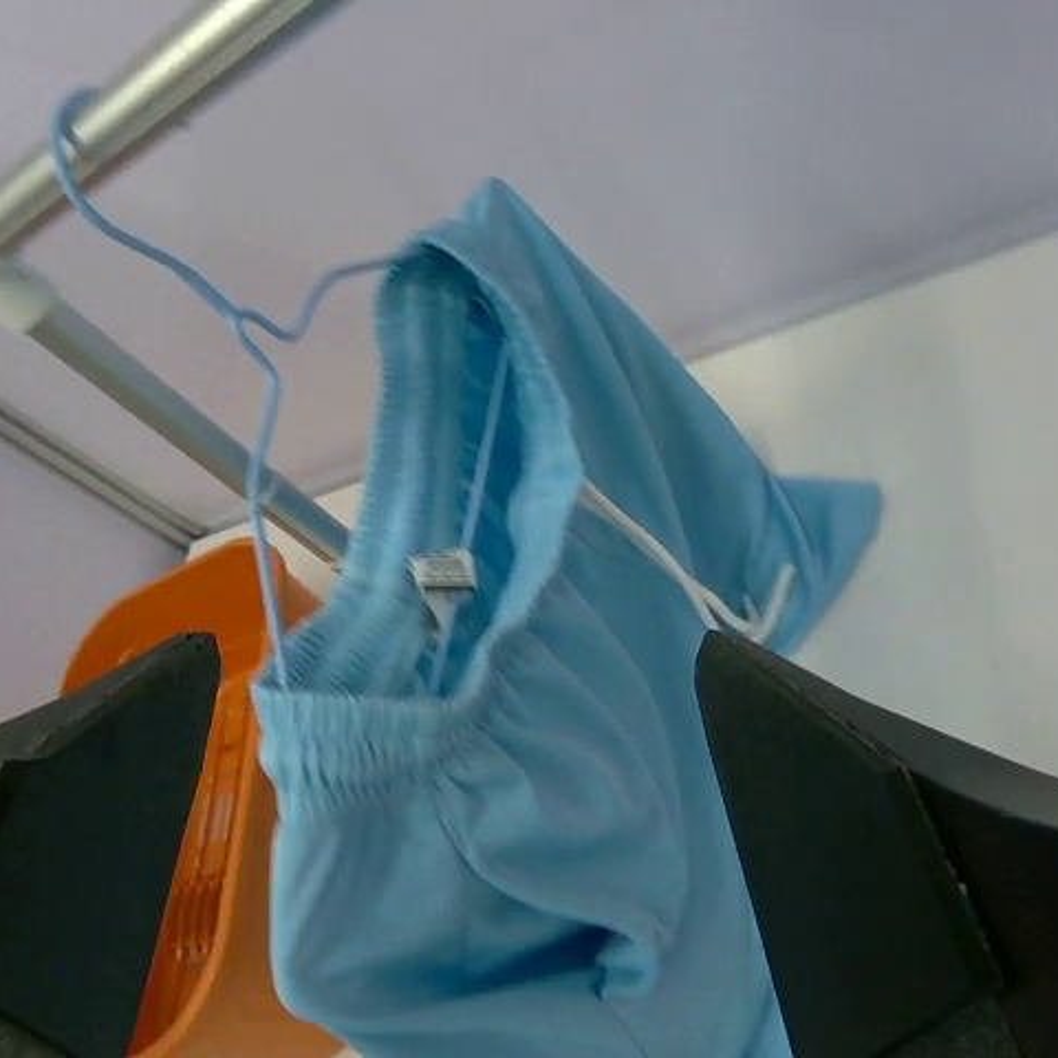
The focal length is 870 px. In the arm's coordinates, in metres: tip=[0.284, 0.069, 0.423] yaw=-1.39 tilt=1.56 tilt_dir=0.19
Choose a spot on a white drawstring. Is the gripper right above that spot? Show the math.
White drawstring: pixel (710, 607)
Going straight down, the gripper lands at: (962, 1020)
Offset right in the picture ≈ -0.046 m
Offset up in the picture ≈ 0.202 m
Picture right, in the arm's axes = (cos(yaw), sin(yaw)) = (cos(-1.39), sin(-1.39)) = (0.180, -0.984)
Picture up, in the arm's axes = (-sin(yaw), cos(yaw)) = (0.984, 0.180)
Move = offset right × picture right + offset up × picture up = -0.046 × (0.180, -0.984) + 0.202 × (0.984, 0.180) = (0.190, 0.082) m
Target = tip + move = (0.284, 0.069) + (0.190, 0.082) = (0.474, 0.151) m
Length of the move = √(0.190² + 0.082²) = 0.207 m
Lined up (within 0.02 m)? 0.207 ≥ 0.02, so no
